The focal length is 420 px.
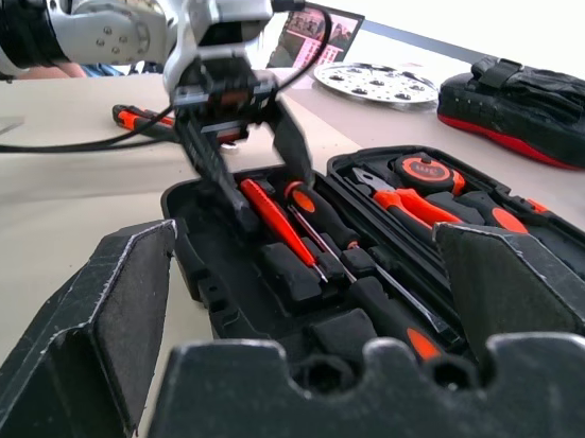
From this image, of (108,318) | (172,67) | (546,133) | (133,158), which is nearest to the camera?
(108,318)

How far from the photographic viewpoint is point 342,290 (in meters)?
0.26

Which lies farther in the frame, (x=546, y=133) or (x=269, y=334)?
(x=546, y=133)

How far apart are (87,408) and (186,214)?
9.88 inches

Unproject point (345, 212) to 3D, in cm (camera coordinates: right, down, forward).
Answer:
(3.9, -0.5, 31.5)

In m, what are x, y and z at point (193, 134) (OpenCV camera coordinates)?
(-0.065, -0.056, 0.275)

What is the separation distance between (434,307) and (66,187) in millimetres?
302

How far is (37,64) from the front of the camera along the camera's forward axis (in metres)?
0.30

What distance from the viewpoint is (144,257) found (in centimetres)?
8.1

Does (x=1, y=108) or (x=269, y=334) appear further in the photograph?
(x=1, y=108)

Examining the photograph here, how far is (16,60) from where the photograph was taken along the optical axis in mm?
295

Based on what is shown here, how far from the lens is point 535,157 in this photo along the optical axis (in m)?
0.51

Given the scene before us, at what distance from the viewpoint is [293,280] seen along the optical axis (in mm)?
249

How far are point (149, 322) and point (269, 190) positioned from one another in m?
0.25

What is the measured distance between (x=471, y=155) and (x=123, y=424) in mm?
513

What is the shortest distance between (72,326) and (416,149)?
16.09 inches

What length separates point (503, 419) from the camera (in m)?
0.04

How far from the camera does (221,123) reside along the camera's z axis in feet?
0.94

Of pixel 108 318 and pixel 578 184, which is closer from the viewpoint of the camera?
pixel 108 318

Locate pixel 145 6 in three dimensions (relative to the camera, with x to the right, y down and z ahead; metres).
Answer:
(-0.101, -0.147, 0.286)

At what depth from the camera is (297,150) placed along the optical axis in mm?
307

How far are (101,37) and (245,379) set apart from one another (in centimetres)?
31.4

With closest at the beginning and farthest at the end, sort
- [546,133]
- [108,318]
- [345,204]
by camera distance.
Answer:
1. [108,318]
2. [345,204]
3. [546,133]
